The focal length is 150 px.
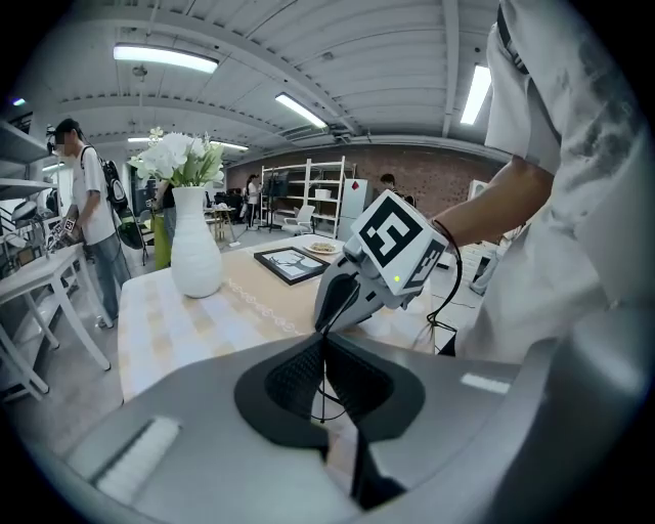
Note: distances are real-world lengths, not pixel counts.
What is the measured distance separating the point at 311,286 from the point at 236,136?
5.492 meters

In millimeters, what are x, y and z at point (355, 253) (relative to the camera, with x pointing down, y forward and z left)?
(-5, 166, -37)

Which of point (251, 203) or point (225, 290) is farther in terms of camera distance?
point (251, 203)

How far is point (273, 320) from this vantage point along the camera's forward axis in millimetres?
235

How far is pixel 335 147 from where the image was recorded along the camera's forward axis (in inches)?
145.59

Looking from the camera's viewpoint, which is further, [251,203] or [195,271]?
[251,203]

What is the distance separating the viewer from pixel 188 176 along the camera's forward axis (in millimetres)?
196

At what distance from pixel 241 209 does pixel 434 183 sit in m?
5.106

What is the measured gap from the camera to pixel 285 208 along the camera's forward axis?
4.547m

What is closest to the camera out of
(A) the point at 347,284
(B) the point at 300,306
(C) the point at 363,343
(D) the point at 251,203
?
(C) the point at 363,343

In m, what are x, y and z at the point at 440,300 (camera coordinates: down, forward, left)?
(0.582, 1.763, -1.620)

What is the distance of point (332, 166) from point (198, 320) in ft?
13.428

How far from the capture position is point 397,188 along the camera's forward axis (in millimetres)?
3128

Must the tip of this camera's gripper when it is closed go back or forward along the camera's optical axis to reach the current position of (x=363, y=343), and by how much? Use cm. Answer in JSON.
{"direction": "back", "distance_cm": 2.0}

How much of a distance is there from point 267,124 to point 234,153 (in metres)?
2.447

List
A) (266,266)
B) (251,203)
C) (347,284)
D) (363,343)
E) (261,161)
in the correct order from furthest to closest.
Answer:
(261,161) → (251,203) → (266,266) → (347,284) → (363,343)

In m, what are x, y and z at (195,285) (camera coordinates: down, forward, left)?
(0.050, 0.234, 0.232)

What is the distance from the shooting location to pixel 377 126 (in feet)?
9.382

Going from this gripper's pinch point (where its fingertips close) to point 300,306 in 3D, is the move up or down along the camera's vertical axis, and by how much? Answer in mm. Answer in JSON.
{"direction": "down", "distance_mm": 38}

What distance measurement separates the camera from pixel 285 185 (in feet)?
13.376

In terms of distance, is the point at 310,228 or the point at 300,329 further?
the point at 310,228

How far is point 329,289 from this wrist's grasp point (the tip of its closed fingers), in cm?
9.7

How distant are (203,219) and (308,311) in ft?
0.848

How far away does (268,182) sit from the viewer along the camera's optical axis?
4171 mm

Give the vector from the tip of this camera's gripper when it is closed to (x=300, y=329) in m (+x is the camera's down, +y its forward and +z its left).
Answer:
(0.058, 0.117, 0.042)

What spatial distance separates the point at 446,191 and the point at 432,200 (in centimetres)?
36.4

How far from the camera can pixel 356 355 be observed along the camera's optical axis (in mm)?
73
